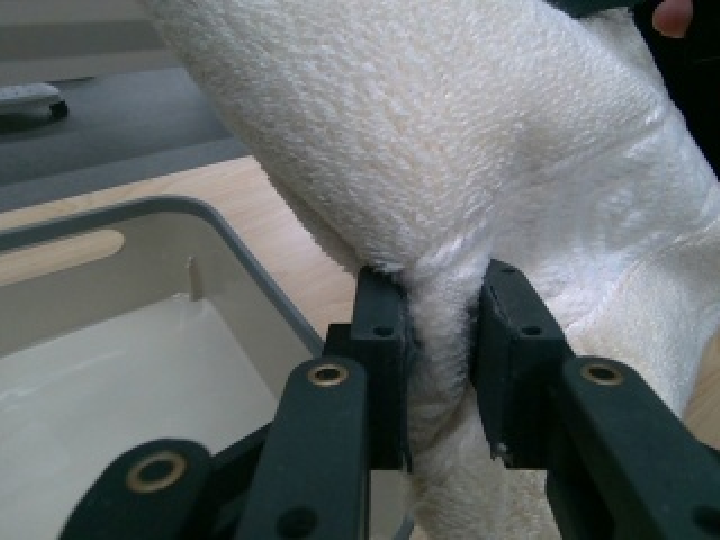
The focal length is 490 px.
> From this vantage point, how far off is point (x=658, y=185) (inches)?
4.7 in
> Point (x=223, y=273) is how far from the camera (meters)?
0.336 m
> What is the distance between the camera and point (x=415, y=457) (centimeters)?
9.2 cm
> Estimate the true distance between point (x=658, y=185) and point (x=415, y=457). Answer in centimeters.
9.1 cm
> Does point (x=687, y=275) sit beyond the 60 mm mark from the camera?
yes
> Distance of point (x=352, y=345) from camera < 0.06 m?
no
